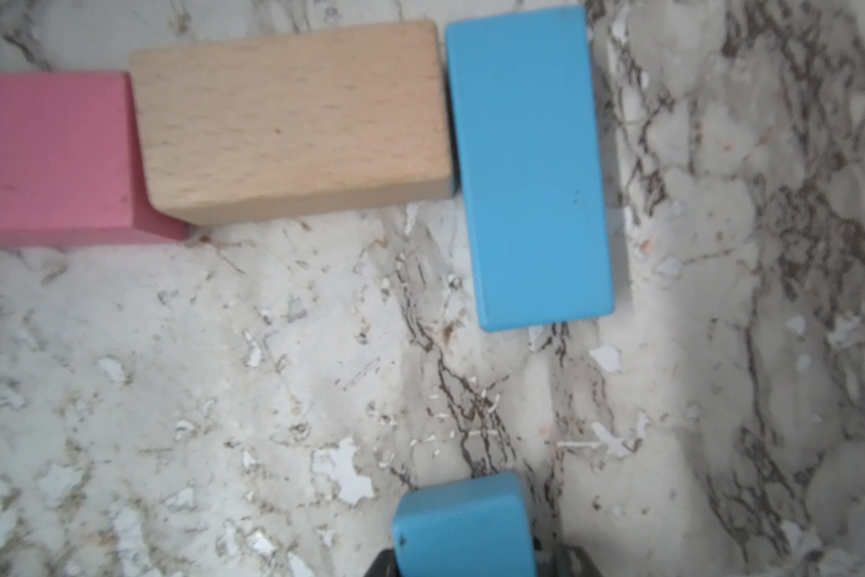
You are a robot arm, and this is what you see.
(1) How far would the fingers have to move in a straight line to touch the blue block at <463, 544> in mm? Use a full sentence.
Solution: The straight-line distance between the gripper tips and the blue block at <463, 544> is 17 mm.
(2) How far must I push the gripper forward so the fingertips line up with the tan block at <288, 126> in mm? Use a full sentence.
Solution: The approach-axis offset between the TCP and the tan block at <288, 126> is 26 mm.
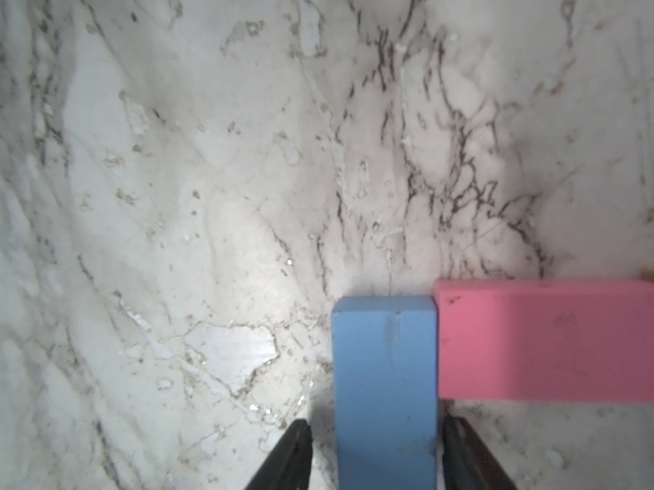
(3) How far would the fingers have to move in a straight line to touch the blue block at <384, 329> in mm? Use a full sentence.
Solution: The straight-line distance between the gripper tips and the blue block is 38 mm.
